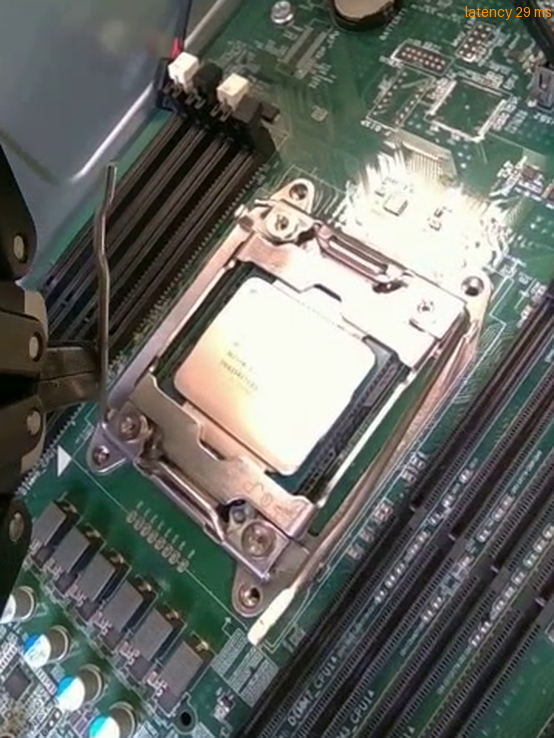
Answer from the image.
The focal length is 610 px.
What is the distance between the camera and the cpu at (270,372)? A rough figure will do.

roughly 157 mm

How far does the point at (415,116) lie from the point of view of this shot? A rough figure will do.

roughly 173 mm

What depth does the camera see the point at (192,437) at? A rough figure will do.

roughly 158 mm

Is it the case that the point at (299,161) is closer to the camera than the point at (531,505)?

no

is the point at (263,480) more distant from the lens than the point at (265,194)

no

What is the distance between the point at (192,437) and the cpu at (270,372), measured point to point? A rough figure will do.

roughly 26 mm

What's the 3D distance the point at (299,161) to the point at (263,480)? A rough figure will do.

roughly 94 mm

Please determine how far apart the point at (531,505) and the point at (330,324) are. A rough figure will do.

roughly 61 mm

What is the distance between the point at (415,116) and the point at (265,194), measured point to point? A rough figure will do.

roughly 48 mm

